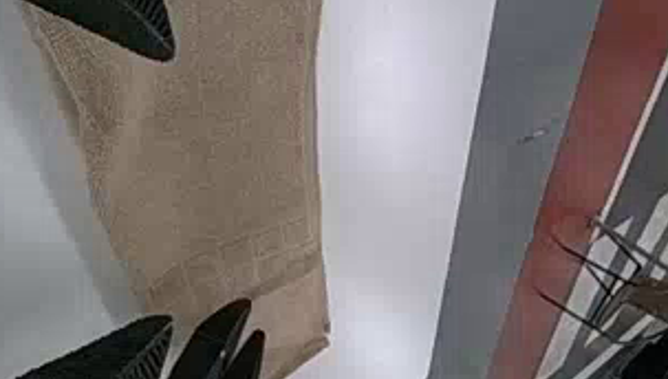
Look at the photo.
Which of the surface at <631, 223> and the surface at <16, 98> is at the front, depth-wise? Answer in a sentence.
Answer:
It's the surface at <16, 98>.
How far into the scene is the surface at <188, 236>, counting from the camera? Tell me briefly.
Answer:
38cm from the camera.
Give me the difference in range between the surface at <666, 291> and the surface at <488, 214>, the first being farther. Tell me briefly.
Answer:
67cm farther.
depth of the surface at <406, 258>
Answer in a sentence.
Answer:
It's roughly 60cm from the lens.
